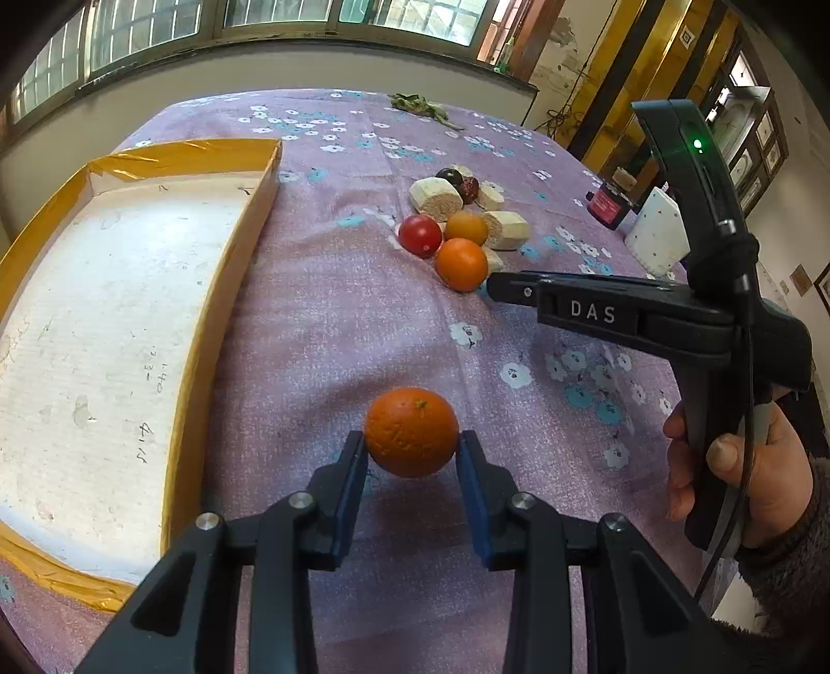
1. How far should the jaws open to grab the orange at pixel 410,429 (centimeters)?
3.4 centimeters
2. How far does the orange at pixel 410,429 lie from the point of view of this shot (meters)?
0.104 meters
